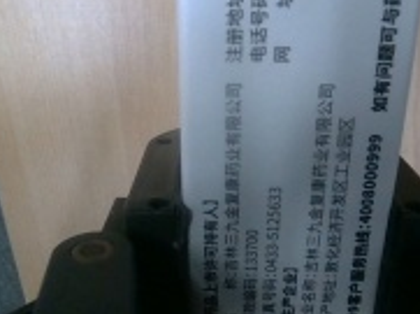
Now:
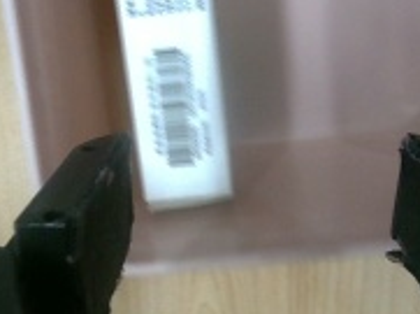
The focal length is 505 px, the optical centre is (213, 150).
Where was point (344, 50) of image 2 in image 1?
out of view
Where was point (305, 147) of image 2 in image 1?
out of view
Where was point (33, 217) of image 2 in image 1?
on the gripper
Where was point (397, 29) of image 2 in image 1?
out of view
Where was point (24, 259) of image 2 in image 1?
on the gripper
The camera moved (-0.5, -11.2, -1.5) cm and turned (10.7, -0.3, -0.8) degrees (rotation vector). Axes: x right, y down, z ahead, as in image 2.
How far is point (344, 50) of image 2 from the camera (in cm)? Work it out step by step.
In image 1: out of view, so can't triangulate
Estimated depth ≈ 23.8 cm
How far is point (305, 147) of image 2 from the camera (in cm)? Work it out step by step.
In image 1: out of view, so can't triangulate
Estimated depth ≈ 24.8 cm
